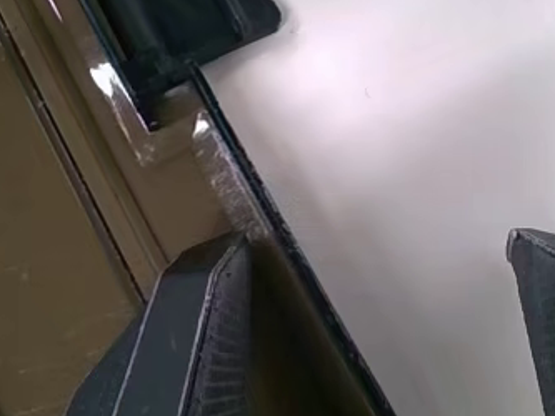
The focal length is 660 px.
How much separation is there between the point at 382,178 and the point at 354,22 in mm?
32

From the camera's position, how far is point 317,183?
0.366 ft

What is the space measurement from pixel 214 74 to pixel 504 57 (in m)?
0.05

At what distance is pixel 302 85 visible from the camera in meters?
0.12

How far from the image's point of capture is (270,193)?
108 mm

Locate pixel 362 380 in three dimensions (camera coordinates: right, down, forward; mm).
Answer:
(12, 25, 95)

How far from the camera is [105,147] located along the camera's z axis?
0.11 metres

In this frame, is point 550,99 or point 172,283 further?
point 550,99

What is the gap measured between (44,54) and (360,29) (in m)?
0.06

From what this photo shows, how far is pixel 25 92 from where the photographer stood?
109 mm

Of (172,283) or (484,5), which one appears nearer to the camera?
(172,283)

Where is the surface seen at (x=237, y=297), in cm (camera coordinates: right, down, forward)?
(-0.5, 1.2, 9.0)

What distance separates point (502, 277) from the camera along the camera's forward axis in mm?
107

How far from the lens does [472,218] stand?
0.11 metres

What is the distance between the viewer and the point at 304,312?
99 millimetres

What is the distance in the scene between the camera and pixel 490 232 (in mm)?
110

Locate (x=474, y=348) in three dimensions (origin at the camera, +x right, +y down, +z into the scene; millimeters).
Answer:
(31, 22, 101)

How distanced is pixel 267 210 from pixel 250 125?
0.73 inches

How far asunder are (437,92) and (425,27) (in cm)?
1.4
